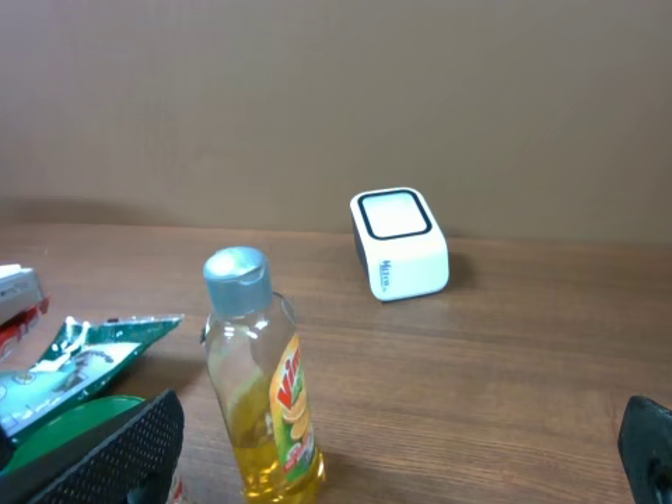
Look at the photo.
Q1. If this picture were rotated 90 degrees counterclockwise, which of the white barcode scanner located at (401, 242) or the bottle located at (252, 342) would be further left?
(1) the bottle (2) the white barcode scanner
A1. 2

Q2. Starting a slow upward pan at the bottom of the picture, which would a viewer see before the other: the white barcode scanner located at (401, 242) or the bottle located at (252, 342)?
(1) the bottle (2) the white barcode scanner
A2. 1

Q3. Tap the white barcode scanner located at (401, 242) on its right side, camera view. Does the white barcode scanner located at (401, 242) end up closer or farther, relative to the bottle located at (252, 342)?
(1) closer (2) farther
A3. 1

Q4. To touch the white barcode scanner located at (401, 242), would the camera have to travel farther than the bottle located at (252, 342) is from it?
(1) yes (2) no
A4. 1

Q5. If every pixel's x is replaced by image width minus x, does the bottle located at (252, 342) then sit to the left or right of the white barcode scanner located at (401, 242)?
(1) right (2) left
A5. 1

